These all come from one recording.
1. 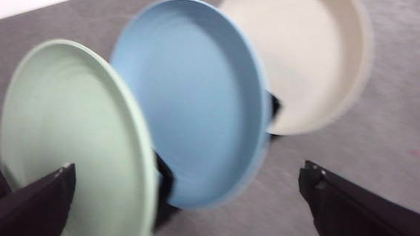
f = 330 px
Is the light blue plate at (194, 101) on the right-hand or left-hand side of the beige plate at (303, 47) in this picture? left
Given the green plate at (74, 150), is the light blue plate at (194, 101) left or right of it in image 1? right
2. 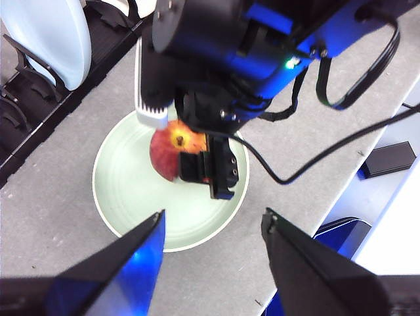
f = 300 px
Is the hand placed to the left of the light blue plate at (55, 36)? nope
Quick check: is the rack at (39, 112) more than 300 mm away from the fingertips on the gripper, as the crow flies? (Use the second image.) yep
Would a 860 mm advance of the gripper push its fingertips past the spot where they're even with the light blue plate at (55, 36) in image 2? yep
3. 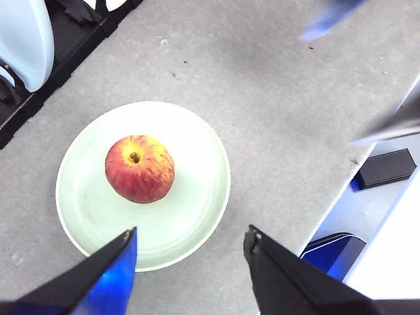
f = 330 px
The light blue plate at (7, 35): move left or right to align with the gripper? right
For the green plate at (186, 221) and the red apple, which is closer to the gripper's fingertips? the red apple
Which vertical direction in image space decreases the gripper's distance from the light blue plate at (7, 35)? up
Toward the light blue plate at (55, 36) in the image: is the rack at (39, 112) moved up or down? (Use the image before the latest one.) up
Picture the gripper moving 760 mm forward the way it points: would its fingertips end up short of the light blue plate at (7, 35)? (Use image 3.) nope
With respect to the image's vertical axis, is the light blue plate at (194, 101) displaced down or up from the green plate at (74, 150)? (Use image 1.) up
